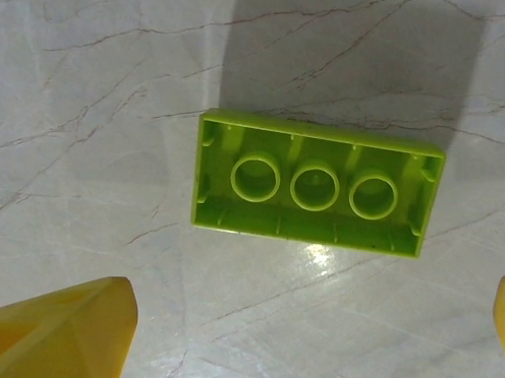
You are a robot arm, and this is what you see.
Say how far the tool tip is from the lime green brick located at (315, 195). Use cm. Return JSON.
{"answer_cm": 2.8}
